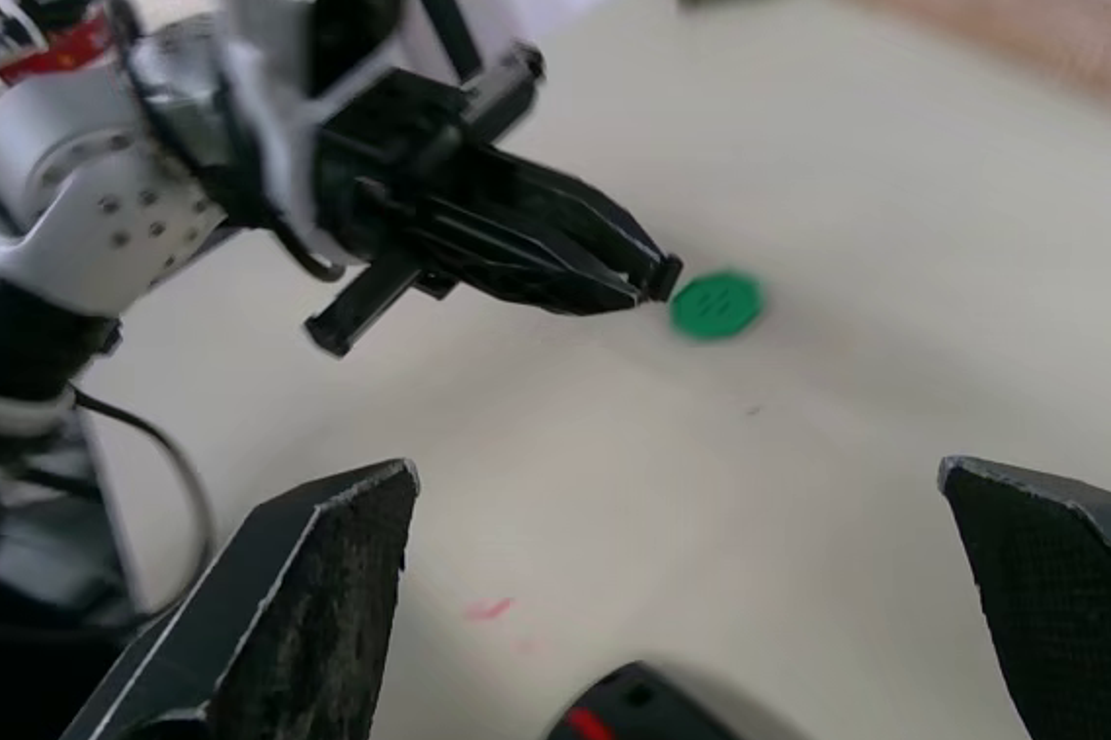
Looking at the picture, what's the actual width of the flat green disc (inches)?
1.9 in.
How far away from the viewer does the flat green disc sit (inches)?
15.0 in.
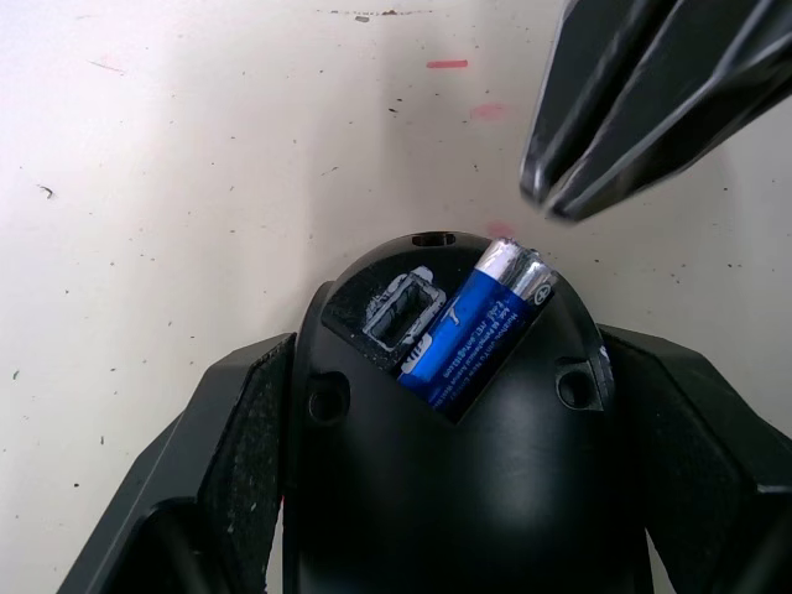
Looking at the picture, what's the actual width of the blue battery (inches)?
0.5 in.
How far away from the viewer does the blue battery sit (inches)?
3.2 in.
